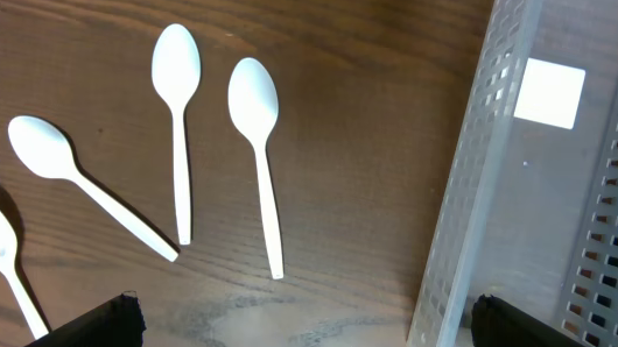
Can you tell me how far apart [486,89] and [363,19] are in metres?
0.10

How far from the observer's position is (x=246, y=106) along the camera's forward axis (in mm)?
286

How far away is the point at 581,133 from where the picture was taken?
286mm

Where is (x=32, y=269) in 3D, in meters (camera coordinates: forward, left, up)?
(0.289, 0.217, -0.075)

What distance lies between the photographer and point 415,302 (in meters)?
0.29

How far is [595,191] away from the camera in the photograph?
0.28 meters

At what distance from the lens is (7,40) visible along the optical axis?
0.29 m

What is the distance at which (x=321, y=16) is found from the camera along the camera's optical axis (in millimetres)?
289

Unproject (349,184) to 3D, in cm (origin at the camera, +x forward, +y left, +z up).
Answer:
(28.8, -3.0, -0.8)

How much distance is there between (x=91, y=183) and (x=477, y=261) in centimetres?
30.1

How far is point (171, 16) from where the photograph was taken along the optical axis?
0.29 meters

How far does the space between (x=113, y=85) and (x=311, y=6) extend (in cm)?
16.4

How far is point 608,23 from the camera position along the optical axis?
287 millimetres

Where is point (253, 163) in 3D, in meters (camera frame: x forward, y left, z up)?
(0.288, 0.042, 0.007)

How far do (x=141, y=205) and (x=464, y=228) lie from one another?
9.04 inches

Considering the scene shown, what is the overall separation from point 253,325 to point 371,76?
8.29 inches

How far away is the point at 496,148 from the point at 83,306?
1.025ft

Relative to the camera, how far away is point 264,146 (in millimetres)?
288
